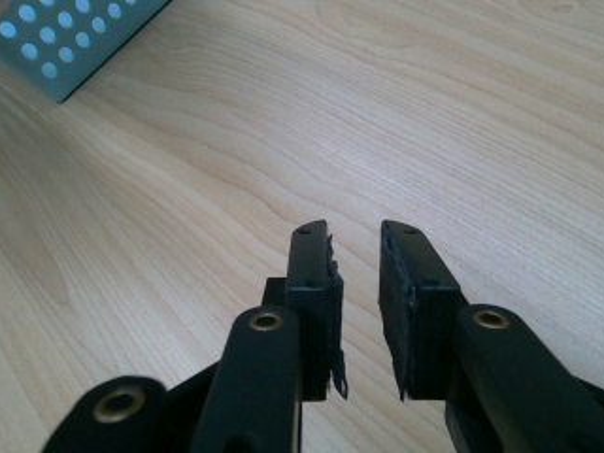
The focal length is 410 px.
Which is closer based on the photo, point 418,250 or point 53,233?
point 418,250

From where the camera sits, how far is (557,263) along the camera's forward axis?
166mm

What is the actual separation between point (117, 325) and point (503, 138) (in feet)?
0.693

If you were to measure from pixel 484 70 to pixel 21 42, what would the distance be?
27.2cm

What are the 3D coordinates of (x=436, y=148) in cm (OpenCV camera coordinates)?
(6.8, -4.0, 20.4)

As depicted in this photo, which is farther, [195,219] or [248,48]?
[248,48]

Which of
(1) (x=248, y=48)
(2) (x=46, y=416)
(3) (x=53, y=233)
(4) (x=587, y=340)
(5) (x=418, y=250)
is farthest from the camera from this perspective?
(1) (x=248, y=48)

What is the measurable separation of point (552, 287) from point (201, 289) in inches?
6.18

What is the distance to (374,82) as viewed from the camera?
23.3 centimetres

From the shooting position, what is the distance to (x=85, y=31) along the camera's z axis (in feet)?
0.908

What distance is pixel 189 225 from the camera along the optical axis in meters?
0.222

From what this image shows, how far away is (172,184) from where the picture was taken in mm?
237

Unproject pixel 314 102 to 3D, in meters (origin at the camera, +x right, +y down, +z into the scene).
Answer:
(0.007, -0.072, 0.237)

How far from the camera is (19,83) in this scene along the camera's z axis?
0.316m

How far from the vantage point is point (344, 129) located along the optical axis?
8.81 inches

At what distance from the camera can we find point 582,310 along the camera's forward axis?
0.157 metres

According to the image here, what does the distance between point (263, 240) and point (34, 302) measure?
0.130m

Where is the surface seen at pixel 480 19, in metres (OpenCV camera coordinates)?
(0.104, -0.120, 0.233)

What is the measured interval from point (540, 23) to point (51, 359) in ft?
1.029

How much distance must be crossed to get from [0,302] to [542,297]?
27.3cm

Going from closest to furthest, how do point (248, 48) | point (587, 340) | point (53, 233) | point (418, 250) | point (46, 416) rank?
1. point (418, 250)
2. point (587, 340)
3. point (46, 416)
4. point (53, 233)
5. point (248, 48)

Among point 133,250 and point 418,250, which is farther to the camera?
point 133,250

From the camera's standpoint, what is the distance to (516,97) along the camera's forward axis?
0.205m
